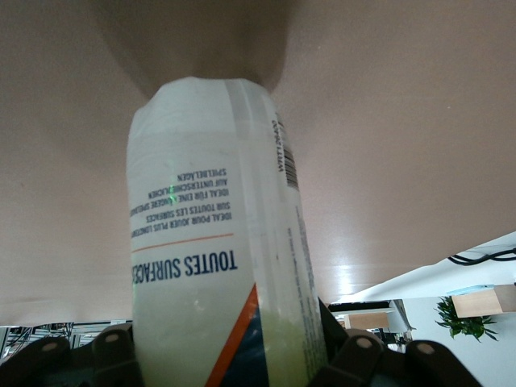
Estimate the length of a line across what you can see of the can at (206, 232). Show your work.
Actual size: about 6.5 cm
Opposite edges: (131, 236), (305, 229)
Size in pixels = sqrt((305 - 131)^2 + (236 - 229)^2) = 174 px
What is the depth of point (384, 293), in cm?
104.5
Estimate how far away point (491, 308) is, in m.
1.17
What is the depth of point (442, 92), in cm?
17.0
